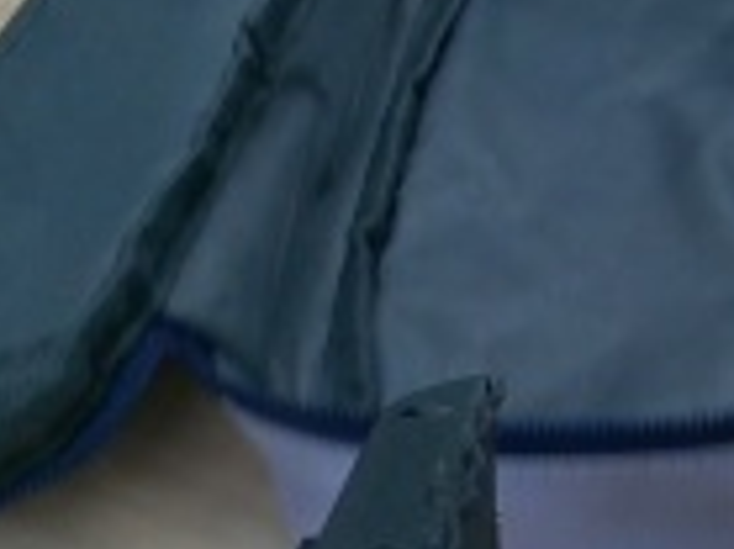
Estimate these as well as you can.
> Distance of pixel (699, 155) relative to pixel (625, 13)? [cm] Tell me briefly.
roughly 5.8 cm
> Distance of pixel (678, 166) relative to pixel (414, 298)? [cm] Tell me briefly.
roughly 6.7 cm
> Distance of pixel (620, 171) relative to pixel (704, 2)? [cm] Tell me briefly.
roughly 6.3 cm
